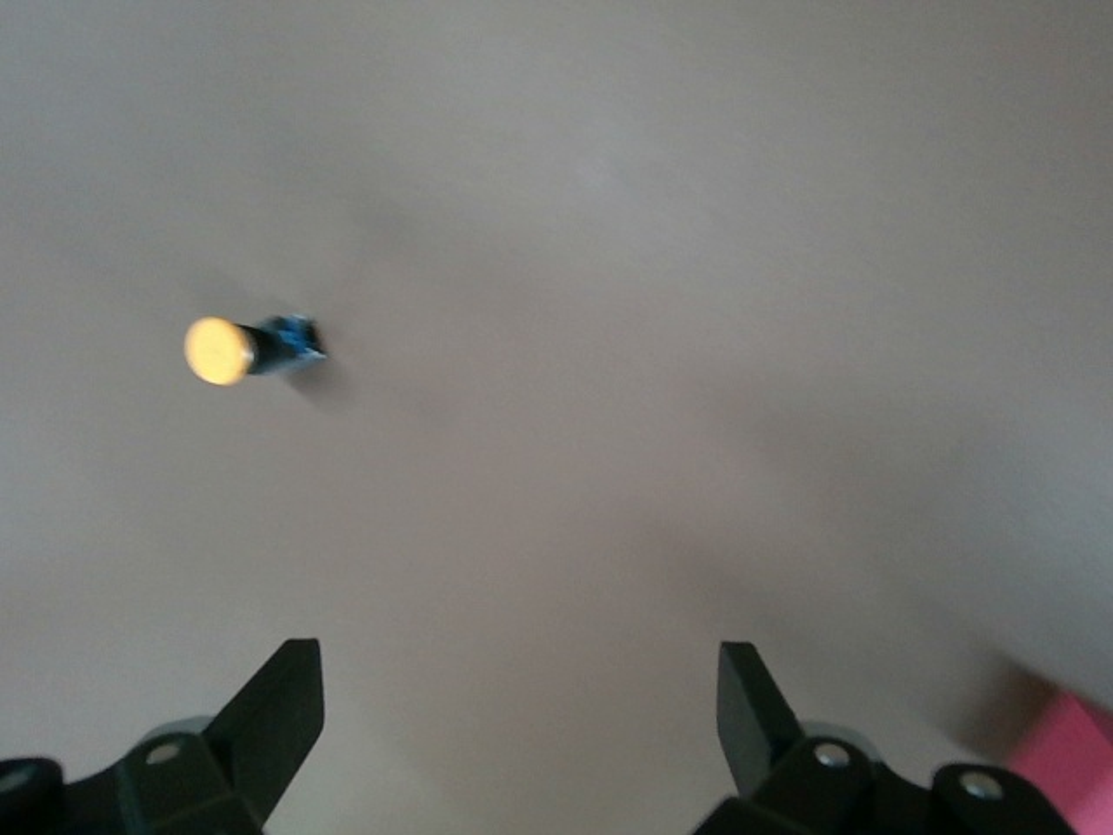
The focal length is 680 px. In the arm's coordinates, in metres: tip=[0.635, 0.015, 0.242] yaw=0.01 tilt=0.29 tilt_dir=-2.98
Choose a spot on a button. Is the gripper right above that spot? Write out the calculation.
Button: pixel (235, 348)
Going straight down, the gripper lands at: (662, 474)
Gap right in the picture ≈ -0.232 m
Gap up in the picture ≈ 0.079 m
Picture right, in the arm's axes = (cos(yaw), sin(yaw)) = (cos(0.01), sin(0.01)) = (1.000, 0.010)
Picture up, in the arm's axes = (-sin(yaw), cos(yaw)) = (-0.010, 1.000)
Move = gap right · picture right + gap up · picture up = -0.232 · (1.000, 0.010) + 0.079 · (-0.010, 1.000) = (-0.233, 0.077) m
Target = tip + move = (0.635, 0.015) + (-0.233, 0.077) = (0.402, 0.092) m
Length of the move = √((-0.233)² + 0.077²) = 0.245 m
Lined up (within 0.02 m)? 0.245 ≥ 0.02, so no
